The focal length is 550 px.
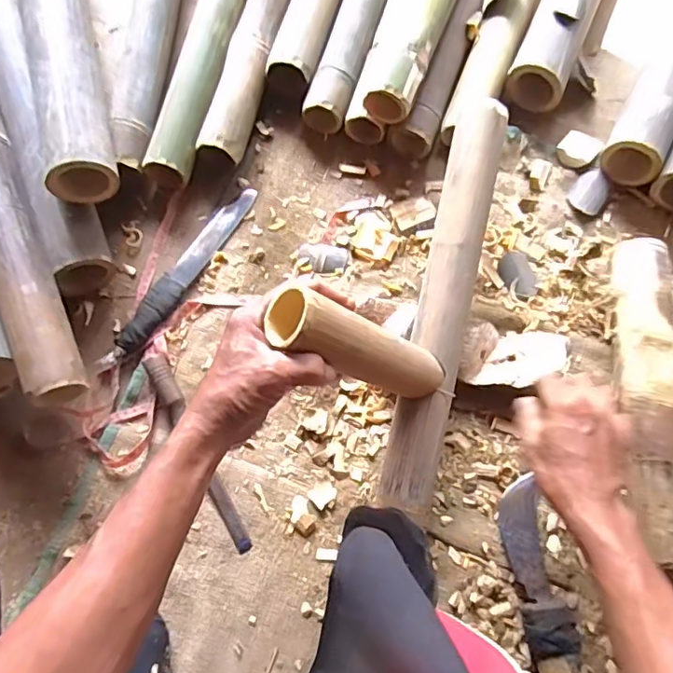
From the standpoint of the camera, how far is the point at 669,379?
572 millimetres

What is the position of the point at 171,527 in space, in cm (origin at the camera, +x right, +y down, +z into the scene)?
(-11.4, 13.2, 38.3)

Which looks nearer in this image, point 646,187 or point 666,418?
point 666,418

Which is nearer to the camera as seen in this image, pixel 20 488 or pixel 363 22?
pixel 20 488

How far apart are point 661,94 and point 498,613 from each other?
2.079 ft

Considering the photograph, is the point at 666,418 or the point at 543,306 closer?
the point at 666,418

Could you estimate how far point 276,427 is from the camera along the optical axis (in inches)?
25.13

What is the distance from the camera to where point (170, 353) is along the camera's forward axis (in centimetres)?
66.4

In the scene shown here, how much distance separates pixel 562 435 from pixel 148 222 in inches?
21.69

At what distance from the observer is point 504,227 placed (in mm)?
692

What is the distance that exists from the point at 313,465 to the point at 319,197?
1.105 ft

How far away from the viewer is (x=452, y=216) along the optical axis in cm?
58.7

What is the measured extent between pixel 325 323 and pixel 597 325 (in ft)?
1.260

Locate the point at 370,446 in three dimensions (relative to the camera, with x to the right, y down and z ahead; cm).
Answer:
(3.9, 12.4, 62.5)

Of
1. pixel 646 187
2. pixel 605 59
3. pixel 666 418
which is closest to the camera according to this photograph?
pixel 666 418

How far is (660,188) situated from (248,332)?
54.3cm

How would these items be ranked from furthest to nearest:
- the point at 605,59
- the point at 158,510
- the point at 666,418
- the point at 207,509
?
the point at 605,59 → the point at 207,509 → the point at 666,418 → the point at 158,510

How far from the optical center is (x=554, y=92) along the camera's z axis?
69.3cm

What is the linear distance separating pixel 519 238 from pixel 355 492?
1.211ft

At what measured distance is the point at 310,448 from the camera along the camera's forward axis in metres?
0.630

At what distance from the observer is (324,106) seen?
0.687 m

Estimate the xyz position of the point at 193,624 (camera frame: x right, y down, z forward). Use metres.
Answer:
(-0.150, 0.302, 0.581)

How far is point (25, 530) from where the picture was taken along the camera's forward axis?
621mm
